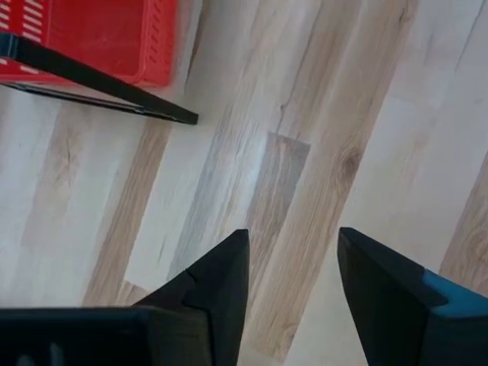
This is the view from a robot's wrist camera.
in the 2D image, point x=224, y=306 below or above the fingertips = below
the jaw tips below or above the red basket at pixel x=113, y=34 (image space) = below
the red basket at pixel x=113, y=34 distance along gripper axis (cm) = 25
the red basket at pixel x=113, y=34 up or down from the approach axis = up
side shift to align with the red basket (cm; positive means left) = 15
